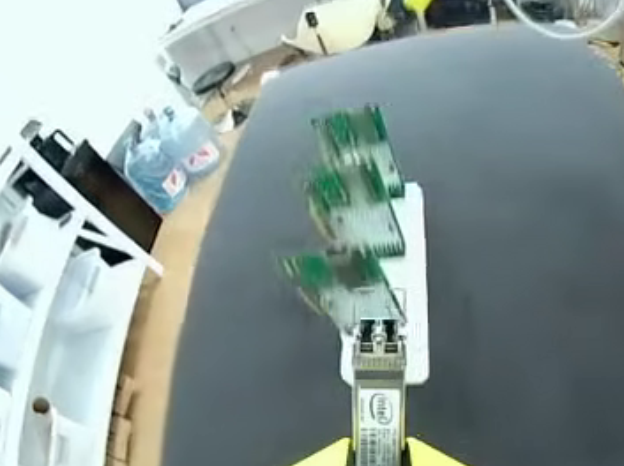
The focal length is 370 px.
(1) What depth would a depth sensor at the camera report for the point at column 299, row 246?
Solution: 17.6 inches.
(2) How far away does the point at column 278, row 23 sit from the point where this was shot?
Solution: 112.8 inches.
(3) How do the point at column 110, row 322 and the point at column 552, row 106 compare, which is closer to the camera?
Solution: The point at column 552, row 106.
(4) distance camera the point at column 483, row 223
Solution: 14.3 inches.
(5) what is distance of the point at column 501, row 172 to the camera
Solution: 15.5 inches.
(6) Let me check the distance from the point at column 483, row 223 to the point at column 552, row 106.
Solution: 9.7 inches.
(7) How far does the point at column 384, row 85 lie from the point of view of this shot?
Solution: 23.8 inches.
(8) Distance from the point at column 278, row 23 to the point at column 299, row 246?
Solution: 120.4 inches.
